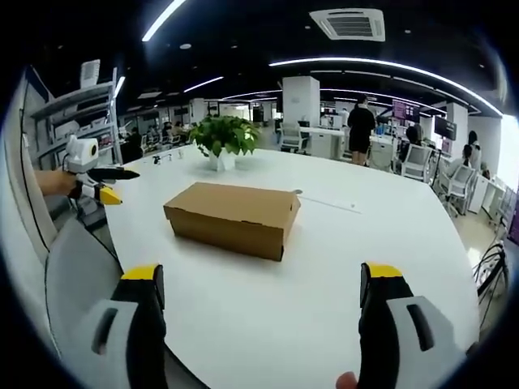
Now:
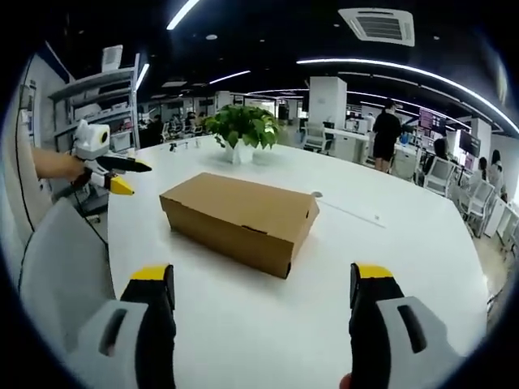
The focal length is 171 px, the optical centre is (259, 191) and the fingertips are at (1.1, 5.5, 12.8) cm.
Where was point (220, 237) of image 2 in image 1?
[222, 234]
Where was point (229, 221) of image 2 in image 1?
[230, 219]
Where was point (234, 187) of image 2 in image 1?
[226, 192]
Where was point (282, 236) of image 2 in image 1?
[274, 224]
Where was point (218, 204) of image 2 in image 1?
[218, 207]
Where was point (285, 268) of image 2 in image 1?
[279, 252]
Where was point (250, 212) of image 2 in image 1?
[245, 211]
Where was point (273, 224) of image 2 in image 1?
[265, 217]
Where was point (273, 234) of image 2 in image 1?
[266, 224]
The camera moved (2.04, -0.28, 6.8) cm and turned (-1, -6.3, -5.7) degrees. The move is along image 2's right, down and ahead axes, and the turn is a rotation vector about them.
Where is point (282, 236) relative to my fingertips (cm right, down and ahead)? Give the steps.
In image 1: (274, 224)
Lens distortion: too large to triangulate
Estimated depth ~ 22.9 cm
Right of the camera = (x - centre x) * depth / focal length = (282 - 259) * 22.9 / 171 = 3.1 cm
Down from the camera = (y - centre y) * depth / focal length = (236 - 191) * 22.9 / 171 = 6.0 cm
From the fingertips = (right, down, depth) - fingertips = (3.1, 6.0, 22.9) - (1.1, 5.5, 12.8) = (2.0, 0.5, 10.1) cm
If I closed now, would that point be between the fingertips? no
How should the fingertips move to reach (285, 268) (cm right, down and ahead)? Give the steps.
In image 1: (279, 252)
Lens distortion: too large to triangulate
Estimated depth ~ 24.6 cm
Right of the camera ~ 4.0 cm
Down from the camera ~ 12.1 cm
From the fingertips = (right, down, depth) - fingertips = (4.0, 12.1, 24.6) - (1.1, 5.5, 12.8) = (2.9, 6.6, 11.8) cm
If I closed now, would that point be between the fingertips? no
